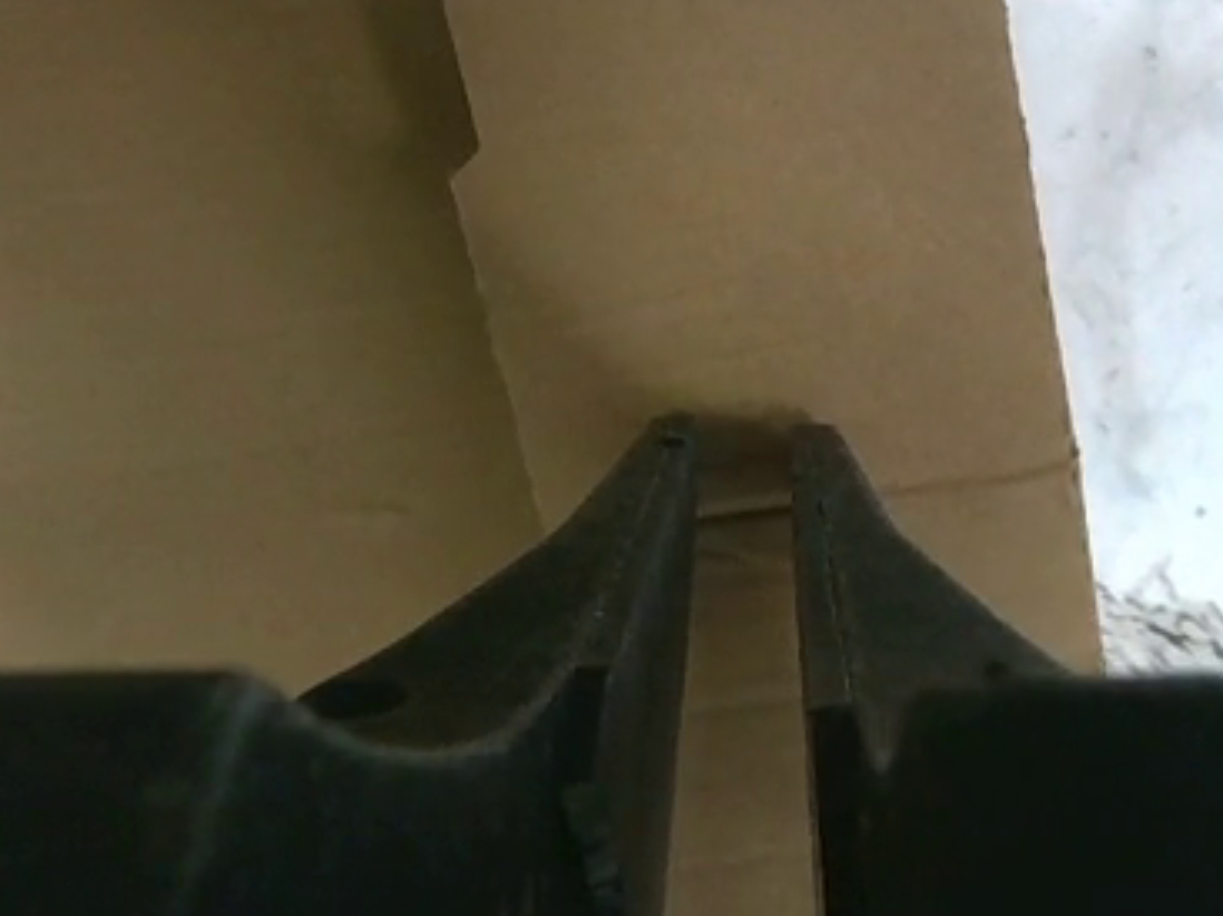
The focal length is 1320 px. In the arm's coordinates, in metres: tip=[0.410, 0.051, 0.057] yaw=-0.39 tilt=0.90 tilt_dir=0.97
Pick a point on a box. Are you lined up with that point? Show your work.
Box: pixel (142, 359)
Spot straight below the gripper: (751, 455)
Gap right in the picture ≈ -0.073 m
Gap up in the picture ≈ 0.011 m
Picture right, in the arm's axes = (cos(yaw), sin(yaw)) = (cos(-0.39), sin(-0.39)) = (0.925, -0.380)
Picture up, in the arm's axes = (-sin(yaw), cos(yaw)) = (0.380, 0.925)
Move = gap right * picture right + gap up * picture up = -0.073 * (0.925, -0.380) + 0.011 * (0.380, 0.925) = (-0.063, 0.038) m
Target = tip + move = (0.410, 0.051) + (-0.063, 0.038) = (0.347, 0.089) m
Distance to move = sqrt((-0.063)^2 + 0.038^2) = 0.074 m
Lined up (within 0.02 m)? 0.074 >= 0.02, so no
